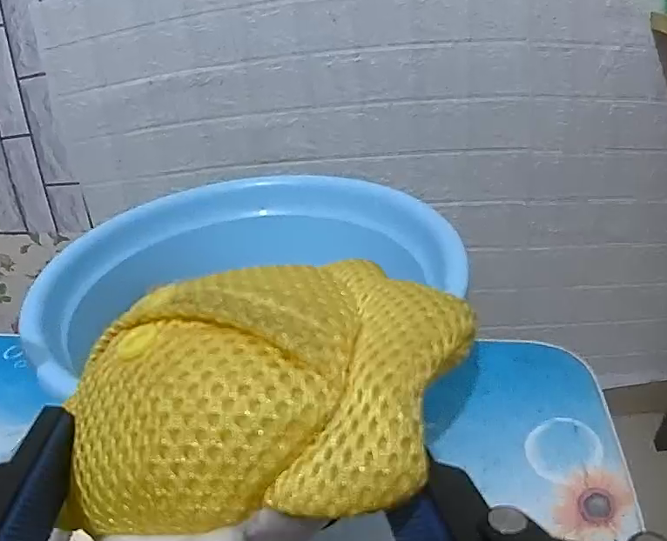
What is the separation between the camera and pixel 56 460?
8.8cm

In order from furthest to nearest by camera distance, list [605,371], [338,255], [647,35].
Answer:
[605,371] > [647,35] > [338,255]

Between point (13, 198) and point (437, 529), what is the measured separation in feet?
3.108

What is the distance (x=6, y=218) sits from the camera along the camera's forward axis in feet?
2.740

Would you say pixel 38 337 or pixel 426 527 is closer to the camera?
pixel 426 527

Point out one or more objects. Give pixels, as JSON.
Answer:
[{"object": "yellow mesh garment", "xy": [265, 409]}]

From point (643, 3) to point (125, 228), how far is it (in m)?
0.711

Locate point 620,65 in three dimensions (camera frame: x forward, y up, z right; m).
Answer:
(0.631, 0.277, 0.415)

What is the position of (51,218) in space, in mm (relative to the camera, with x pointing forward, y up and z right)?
(830, 92, -484)

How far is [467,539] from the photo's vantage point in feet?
0.251

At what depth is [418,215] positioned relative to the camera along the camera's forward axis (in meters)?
0.331

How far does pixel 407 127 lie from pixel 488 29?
179 millimetres

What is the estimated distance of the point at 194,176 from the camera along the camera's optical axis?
2.537 feet

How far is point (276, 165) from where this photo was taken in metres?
0.757

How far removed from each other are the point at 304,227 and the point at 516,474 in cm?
22.9

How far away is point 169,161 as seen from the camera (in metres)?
0.762

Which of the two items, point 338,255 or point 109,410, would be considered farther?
point 338,255

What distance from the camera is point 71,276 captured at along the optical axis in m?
0.313
